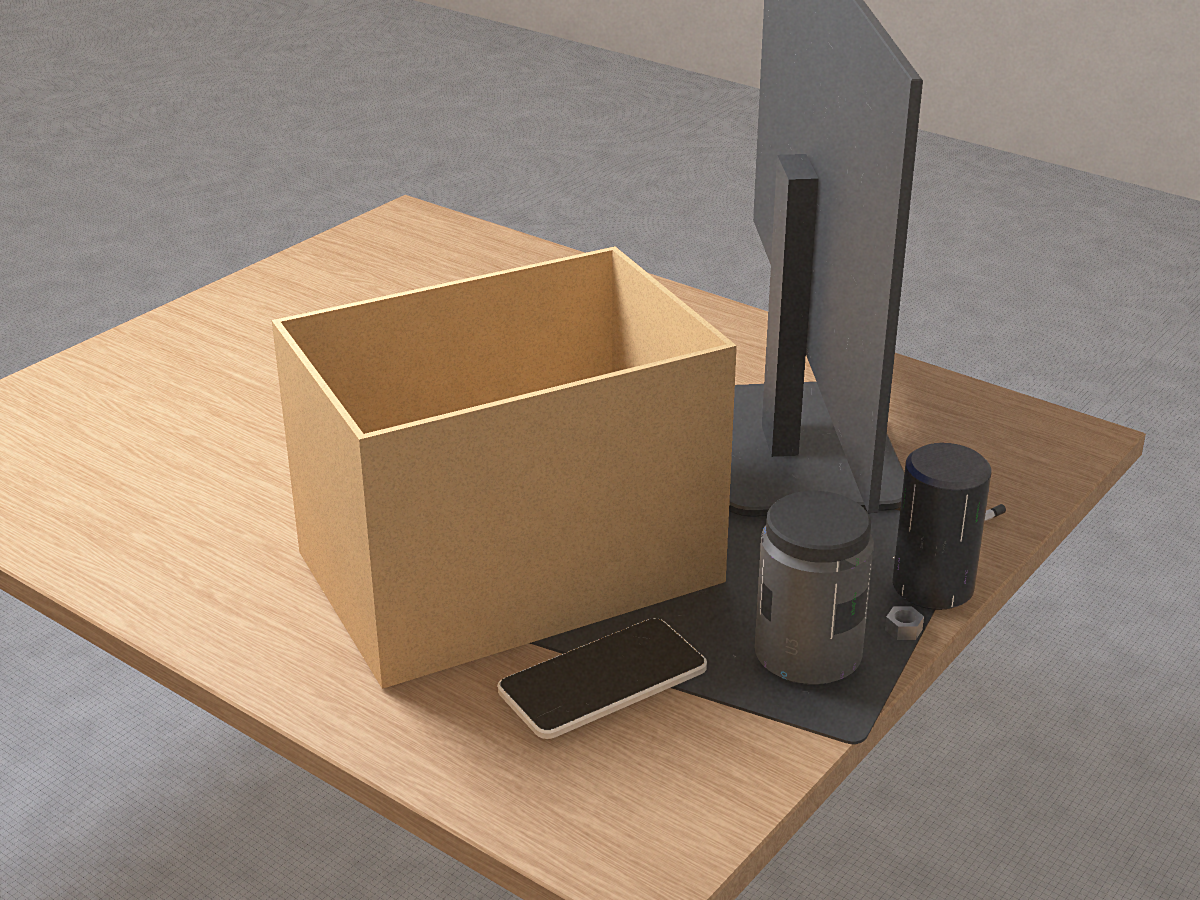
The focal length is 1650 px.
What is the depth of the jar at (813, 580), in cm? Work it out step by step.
Actual size ≈ 14.5 cm
Opposite edges: (805, 684), (821, 491)
Size in the image = √((821 - 805)² + (684 - 491)²) = 194 px
Depth = focal length × actual size / size in the image = 1650 × 14.5 / 194 = 123.3 cm
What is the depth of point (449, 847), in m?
1.130
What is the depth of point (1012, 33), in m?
3.999
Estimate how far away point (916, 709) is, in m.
2.330
